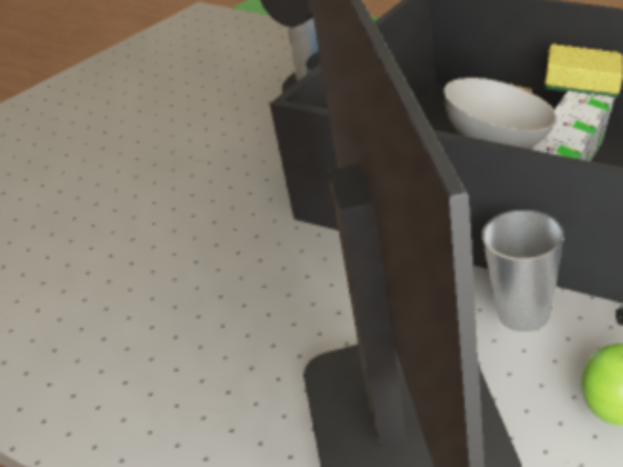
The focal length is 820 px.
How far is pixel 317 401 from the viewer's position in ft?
2.71

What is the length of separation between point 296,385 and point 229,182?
15.74 inches

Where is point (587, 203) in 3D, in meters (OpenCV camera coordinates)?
(0.280, -0.030, 0.808)

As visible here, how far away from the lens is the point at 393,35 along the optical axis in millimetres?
1159

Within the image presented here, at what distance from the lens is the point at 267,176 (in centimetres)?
117.4

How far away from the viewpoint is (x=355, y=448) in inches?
30.39

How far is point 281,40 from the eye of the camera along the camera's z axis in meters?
1.53

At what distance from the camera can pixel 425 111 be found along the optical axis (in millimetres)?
1247

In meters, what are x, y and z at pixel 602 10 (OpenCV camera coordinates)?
(0.399, -0.310, 1.072)

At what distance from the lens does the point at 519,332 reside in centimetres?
85.7

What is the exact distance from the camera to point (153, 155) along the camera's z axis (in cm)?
126.3

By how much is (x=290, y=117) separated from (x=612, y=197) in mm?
387

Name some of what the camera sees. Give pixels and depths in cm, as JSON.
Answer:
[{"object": "monitor", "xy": [431, 292], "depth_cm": 43.2}]
